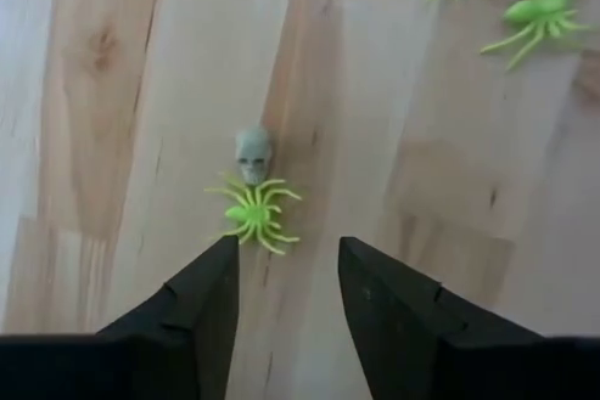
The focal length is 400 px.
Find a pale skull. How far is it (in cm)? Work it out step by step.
Pixel: (254, 146)
Opposite edges: (254, 128), (254, 185)
Apparent span = 185 - 128 = 57 px
Real span ≈ 1.9 cm
Distance = focal length × real span / apparent span = 400 × 1.9 / 57 = 13.3 cm
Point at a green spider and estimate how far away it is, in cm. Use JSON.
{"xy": [252, 213], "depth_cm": 13.8}
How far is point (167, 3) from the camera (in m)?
0.14
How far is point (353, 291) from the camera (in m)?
0.09
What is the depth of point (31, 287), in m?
0.16
